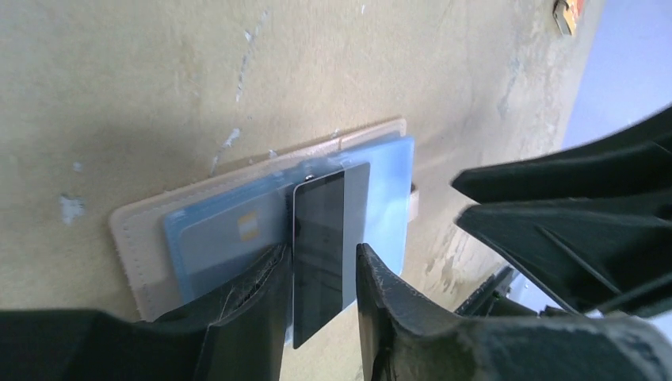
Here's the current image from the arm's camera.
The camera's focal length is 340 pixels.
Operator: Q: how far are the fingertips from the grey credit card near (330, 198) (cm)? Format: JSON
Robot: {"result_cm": 2.6}
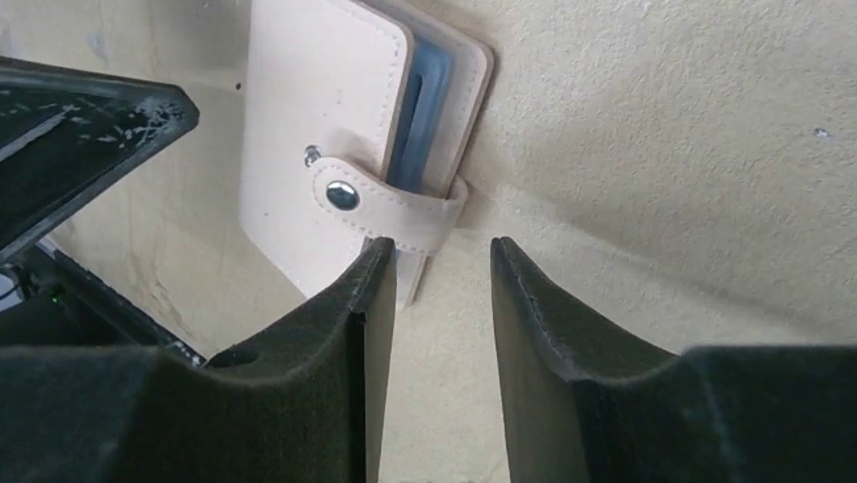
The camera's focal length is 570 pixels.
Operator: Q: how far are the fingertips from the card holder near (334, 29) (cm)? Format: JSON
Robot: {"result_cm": 6.4}
